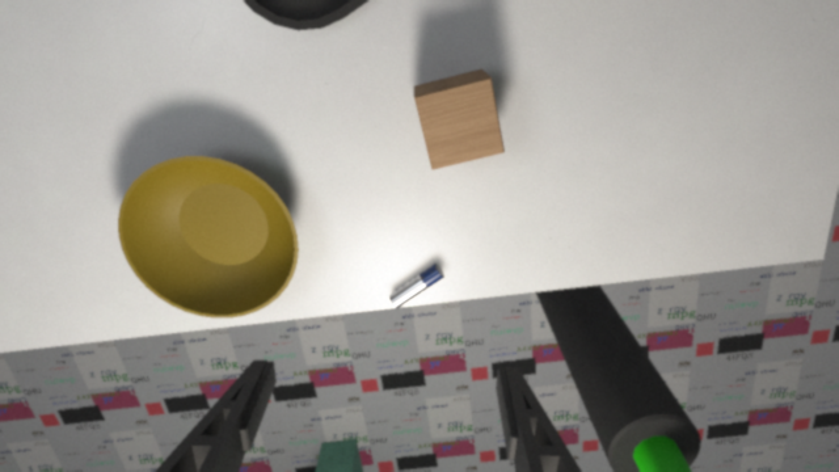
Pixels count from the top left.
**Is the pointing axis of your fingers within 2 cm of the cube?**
no

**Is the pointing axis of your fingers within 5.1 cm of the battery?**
no

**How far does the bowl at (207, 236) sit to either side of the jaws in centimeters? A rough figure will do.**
17 cm to the left to line up with the bowl.

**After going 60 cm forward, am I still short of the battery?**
no

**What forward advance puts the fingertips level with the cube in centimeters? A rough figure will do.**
Estimated 21 cm.

